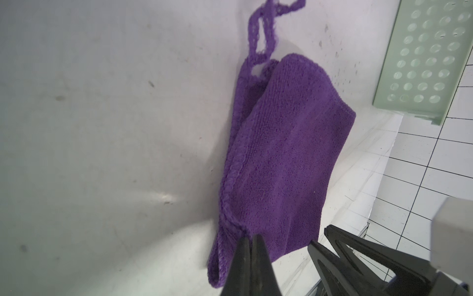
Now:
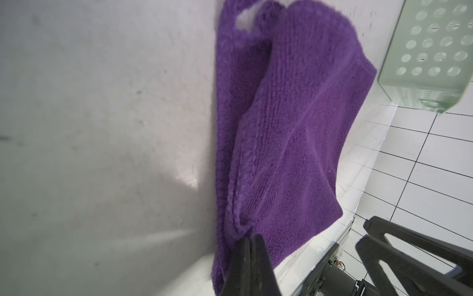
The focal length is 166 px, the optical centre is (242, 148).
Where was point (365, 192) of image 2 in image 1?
[377, 197]
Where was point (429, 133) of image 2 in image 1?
[438, 138]
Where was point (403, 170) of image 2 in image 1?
[415, 175]
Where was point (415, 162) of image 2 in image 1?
[427, 167]
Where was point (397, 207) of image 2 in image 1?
[412, 212]
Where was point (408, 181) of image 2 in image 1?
[420, 186]
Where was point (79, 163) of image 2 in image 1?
[188, 209]
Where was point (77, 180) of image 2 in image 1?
[186, 217]
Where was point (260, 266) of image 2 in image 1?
on the gripper
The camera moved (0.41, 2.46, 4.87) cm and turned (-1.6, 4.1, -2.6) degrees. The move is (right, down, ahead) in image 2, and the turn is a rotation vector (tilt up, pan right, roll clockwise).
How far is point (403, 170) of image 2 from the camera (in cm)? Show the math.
Same point in image 1: (415, 175)
Lens distortion: small
Corrected for the turn = (415, 175) rotated by (1.6, -4.1, 2.6) degrees = (390, 176)
Parallax in x = 390 - 403 = -13 px
Pixels from centre = 390 - 242 = 148 px
Depth = (focal length * move right - pixels from centre * move ahead) / parallax = (166 * 0.41 - 148 * 4.87) / (-13) = (68.06 - 720.76) / (-13) = -652.7 / (-13) = 50.2 cm
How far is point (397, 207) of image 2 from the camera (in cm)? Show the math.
Same point in image 1: (412, 212)
Lens distortion: small
Corrected for the turn = (412, 212) rotated by (1.6, -4.1, 2.6) degrees = (385, 210)
Parallax in x = 385 - 397 = -12 px
Pixels from centre = 385 - 242 = 143 px
Depth = (focal length * move right - pixels from centre * move ahead) / parallax = (166 * 0.41 - 143 * 4.87) / (-12) = (68.06 - 696.41) / (-12) = -628.35 / (-12) = 52.4 cm
